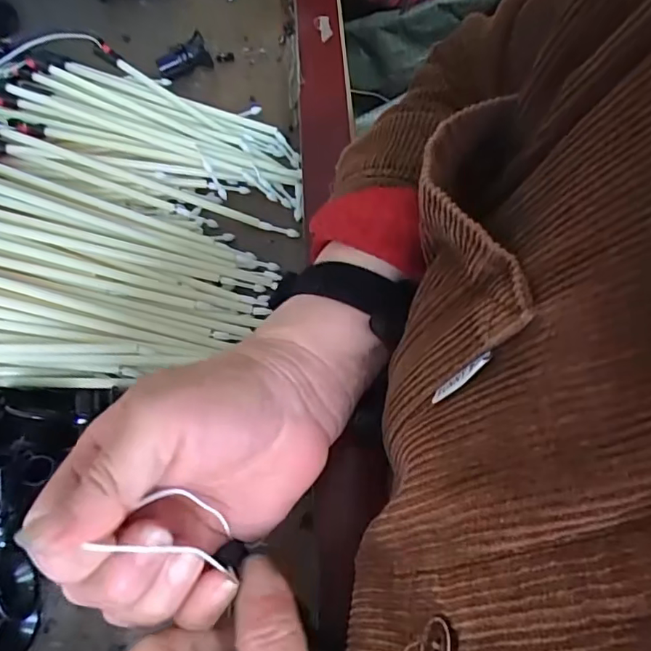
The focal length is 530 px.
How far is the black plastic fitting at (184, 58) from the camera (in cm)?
46.1
